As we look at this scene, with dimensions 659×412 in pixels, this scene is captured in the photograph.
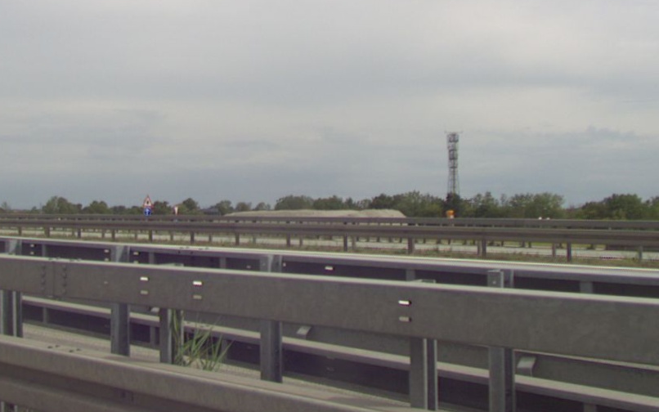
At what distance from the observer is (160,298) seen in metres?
12.4

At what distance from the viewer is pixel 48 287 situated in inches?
557

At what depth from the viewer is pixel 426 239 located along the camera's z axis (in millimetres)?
21367

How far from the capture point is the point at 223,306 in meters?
11.5

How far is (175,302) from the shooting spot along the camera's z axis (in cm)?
1197

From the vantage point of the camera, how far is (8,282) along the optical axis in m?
15.0

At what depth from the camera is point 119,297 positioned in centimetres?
1265

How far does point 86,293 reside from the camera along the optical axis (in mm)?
13043
